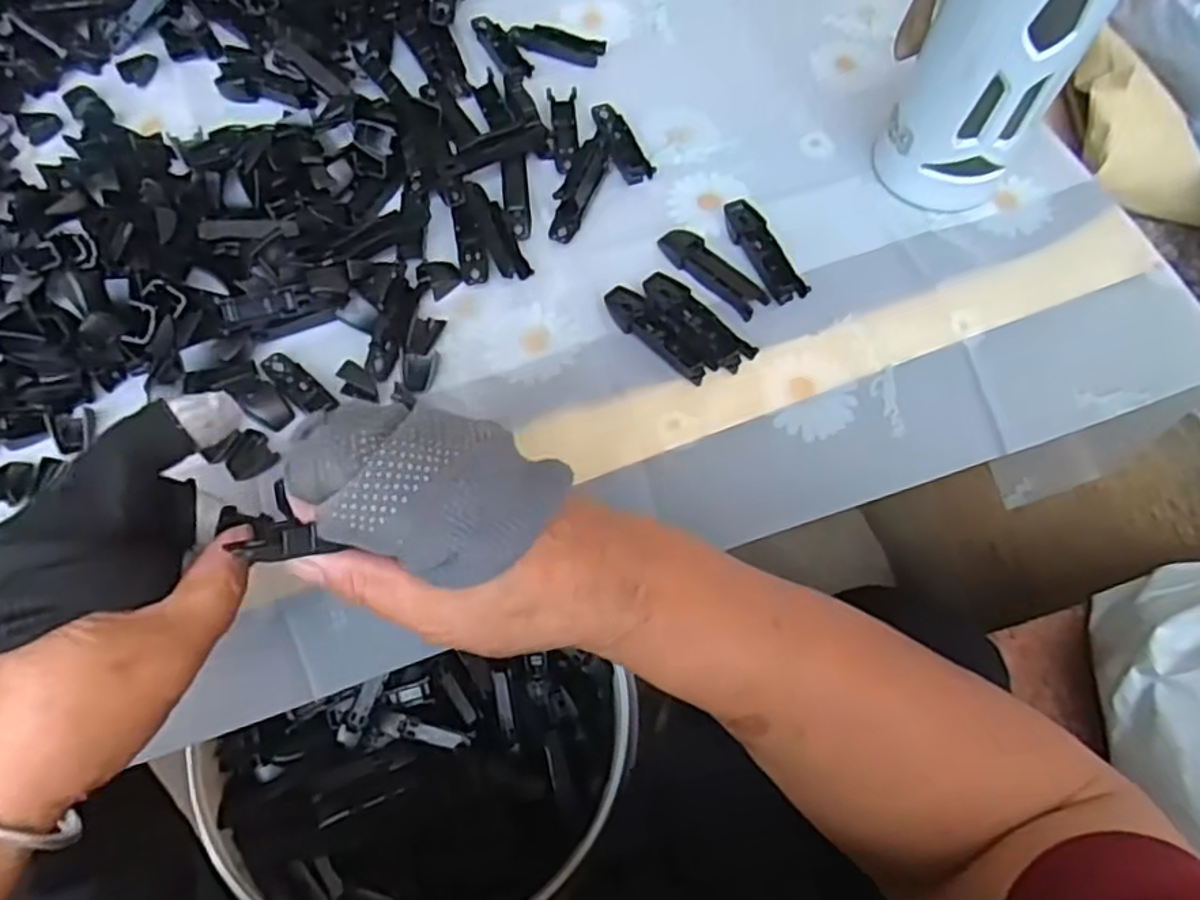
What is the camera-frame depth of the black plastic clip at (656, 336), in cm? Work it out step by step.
Edge pixels: (609, 291), (703, 378)
True span across the view ≈ 6.7 cm
Span in the image = √((703 - 609)² + (378 - 291)²) = 128 px
Focal length ≈ 790 px
Distance from the camera = focal length × true span / span in the image = 790 × 6.7 / 128 = 41.4 cm
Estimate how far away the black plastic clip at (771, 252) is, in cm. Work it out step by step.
Edge pixels: (730, 202), (794, 298)
True span across the view ≈ 6.4 cm
Span in the image = √((794 - 730)² + (298 - 202)²) = 115 px
Distance from the camera = focal length × true span / span in the image = 790 × 6.4 / 115 = 44.0 cm
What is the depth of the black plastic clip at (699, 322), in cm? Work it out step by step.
Edge pixels: (643, 280), (738, 366)
True span across the view ≈ 6.7 cm
Span in the image = √((738 - 643)² + (366 - 280)²) = 128 px
Distance from the camera = focal length × true span / span in the image = 790 × 6.7 / 128 = 41.4 cm
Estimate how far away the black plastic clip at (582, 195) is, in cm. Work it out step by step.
Edge pixels: (601, 139), (551, 240)
True span across the view ≈ 6.3 cm
Span in the image = √((601 - 551)² + (240 - 139)²) = 113 px
Distance from the camera = focal length × true span / span in the image = 790 × 6.3 / 113 = 44.0 cm
